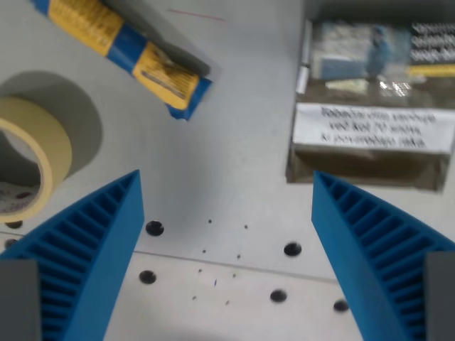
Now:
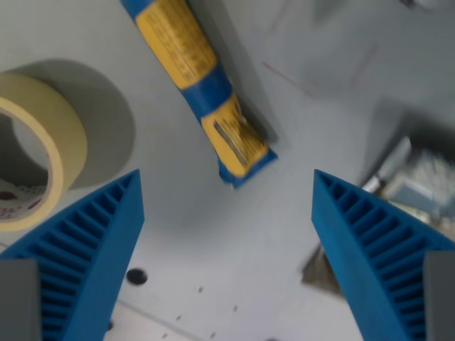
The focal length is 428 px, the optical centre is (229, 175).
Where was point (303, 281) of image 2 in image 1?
[287, 182]
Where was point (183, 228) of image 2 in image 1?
[171, 174]
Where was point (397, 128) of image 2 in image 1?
[303, 15]
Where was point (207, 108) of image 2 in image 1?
[131, 62]
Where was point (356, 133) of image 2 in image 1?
[271, 35]
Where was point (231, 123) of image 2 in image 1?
[155, 67]
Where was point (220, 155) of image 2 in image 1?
[162, 98]
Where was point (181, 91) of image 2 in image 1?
[106, 57]
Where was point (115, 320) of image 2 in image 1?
[154, 271]
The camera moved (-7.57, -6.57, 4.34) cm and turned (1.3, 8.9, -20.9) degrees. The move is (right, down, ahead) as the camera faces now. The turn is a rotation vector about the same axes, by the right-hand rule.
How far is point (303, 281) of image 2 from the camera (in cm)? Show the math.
Same point in image 1: (287, 182)
Lens distortion: small
Without the rotation = (287, 182) rotated by (-1.3, -8.9, 20.9) degrees = (214, 200)
Shift in x = 214 - 303 = -89 px
Pixels from centre = 214 - 229 = -15 px
Depth = (focal length · move right - pixels from centre · move ahead) / shift = (428 · (-7.57) - (-15) · 4.34) / (-89) = (-3239.96 - (-65.1)) / (-89) = -3174.86 / (-89) = 35.7 cm
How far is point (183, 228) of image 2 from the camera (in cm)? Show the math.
Same point in image 1: (171, 174)
Lens distortion: small
Without the rotation = (171, 174) rotated by (-1.3, -8.9, 20.9) degrees = (105, 150)
Shift in x = 105 - 183 = -78 px
Pixels from centre = 105 - 229 = -124 px
Depth = (focal length · move right - pixels from centre · move ahead) / shift = (428 · (-7.57) - (-124) · 4.34) / (-78) = (-3239.96 - (-538.16)) / (-78) = -2701.8 / (-78) = 34.6 cm
